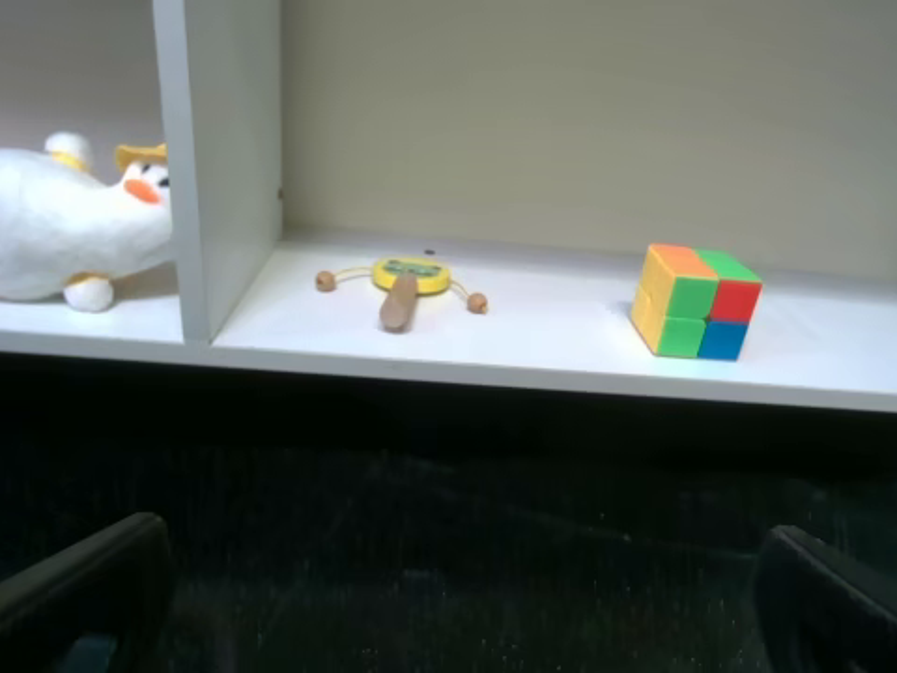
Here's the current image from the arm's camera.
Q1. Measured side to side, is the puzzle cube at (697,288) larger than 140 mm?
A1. no

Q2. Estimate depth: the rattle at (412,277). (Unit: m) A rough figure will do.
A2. ~0.38 m

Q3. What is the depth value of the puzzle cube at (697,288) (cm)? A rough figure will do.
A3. ~32 cm

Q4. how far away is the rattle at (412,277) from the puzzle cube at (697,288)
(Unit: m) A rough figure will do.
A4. ~0.17 m

